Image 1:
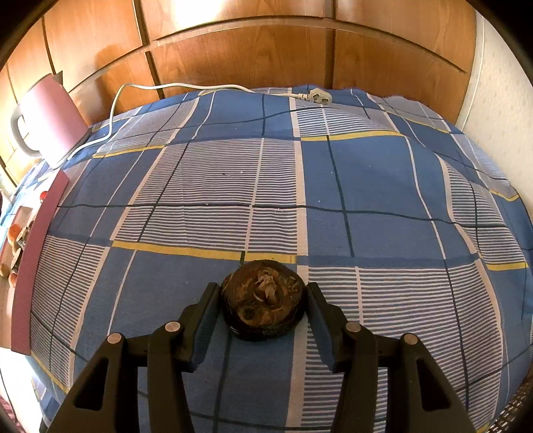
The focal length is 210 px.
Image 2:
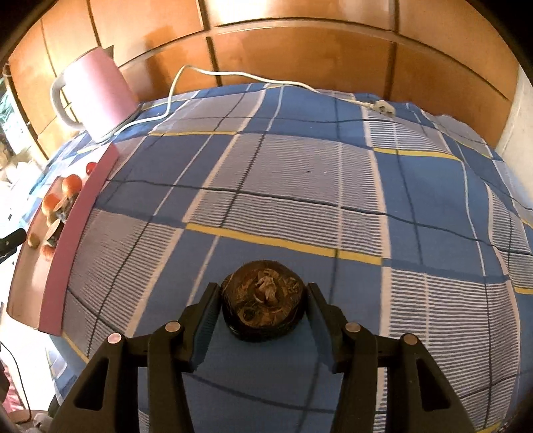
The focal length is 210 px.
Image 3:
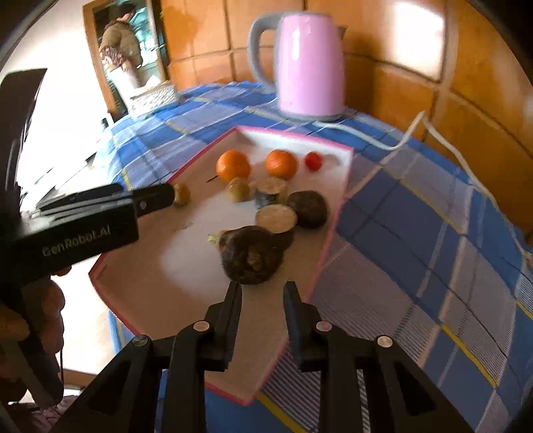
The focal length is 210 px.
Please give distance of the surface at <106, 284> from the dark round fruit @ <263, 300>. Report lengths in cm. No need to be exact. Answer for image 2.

15 centimetres or so.

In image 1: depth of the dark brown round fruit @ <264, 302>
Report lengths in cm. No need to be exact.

Approximately 10 centimetres.

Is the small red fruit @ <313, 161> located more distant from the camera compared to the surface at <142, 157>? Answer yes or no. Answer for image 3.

No.

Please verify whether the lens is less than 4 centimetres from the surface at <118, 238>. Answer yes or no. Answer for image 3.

No.

